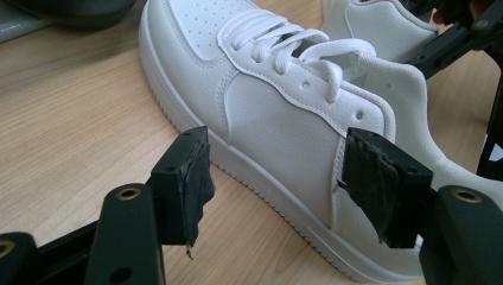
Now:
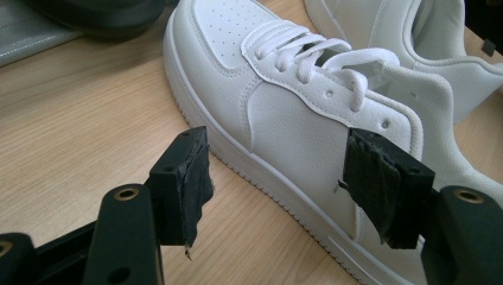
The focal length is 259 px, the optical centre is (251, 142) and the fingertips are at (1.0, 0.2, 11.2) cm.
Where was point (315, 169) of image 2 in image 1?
[293, 161]
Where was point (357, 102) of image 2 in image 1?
[332, 93]
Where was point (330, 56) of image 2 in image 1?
[307, 46]
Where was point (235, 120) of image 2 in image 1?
[213, 113]
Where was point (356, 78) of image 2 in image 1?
[331, 69]
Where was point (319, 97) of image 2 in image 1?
[295, 89]
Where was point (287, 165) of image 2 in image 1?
[266, 157]
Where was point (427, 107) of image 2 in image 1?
[402, 98]
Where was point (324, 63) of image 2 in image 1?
[301, 54]
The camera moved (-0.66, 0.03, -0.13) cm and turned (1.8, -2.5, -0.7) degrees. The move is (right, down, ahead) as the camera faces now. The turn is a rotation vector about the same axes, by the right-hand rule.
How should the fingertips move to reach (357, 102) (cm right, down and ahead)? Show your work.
Match in image 1: (332, 93)
Lens distortion: small
Corrected for the turn = (332, 93) rotated by (-1.8, 2.5, 0.7) degrees = (345, 102)
Disparity in x = 345 - 357 = -12 px
Pixels from centre = 345 - 251 = 94 px
Depth = (focal length * move right - pixels from centre * move ahead) / disparity = (259 * (-0.66) - 94 * (-0.13)) / (-12) = (-170.94 - (-12.22)) / (-12) = -158.72 / (-12) = 13.2 cm
Right of the camera = (x - centre x) * depth / focal length = (357 - 251) * 13.2 / 259 = 5.4 cm
Down from the camera = (y - centre y) * depth / focal length = (102 - 142) * 13.2 / 259 = -2.0 cm
Offset = (right, down, depth) - fingertips = (5.4, -2.0, 13.2) - (1.0, 0.2, 11.2) = (4.4, -2.2, 2.0) cm
Between the fingers? no
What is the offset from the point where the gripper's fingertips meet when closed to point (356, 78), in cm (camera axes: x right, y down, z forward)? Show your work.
Match in image 1: (331, 69)
Lens distortion: small
Corrected for the turn = (331, 69) rotated by (-1.8, 2.5, 0.7) degrees = (344, 78)
Disparity in x = 344 - 356 = -12 px
Pixels from centre = 344 - 251 = 93 px
Depth = (focal length * move right - pixels from centre * move ahead) / disparity = (259 * (-0.66) - 93 * (-0.13)) / (-12) = (-170.94 - (-12.09)) / (-12) = -158.85 / (-12) = 13.2 cm
Right of the camera = (x - centre x) * depth / focal length = (356 - 251) * 13.2 / 259 = 5.4 cm
Down from the camera = (y - centre y) * depth / focal length = (78 - 142) * 13.2 / 259 = -3.3 cm
Offset = (right, down, depth) - fingertips = (5.4, -3.3, 13.2) - (1.0, 0.2, 11.2) = (4.4, -3.5, 2.0) cm
Between the fingers? no
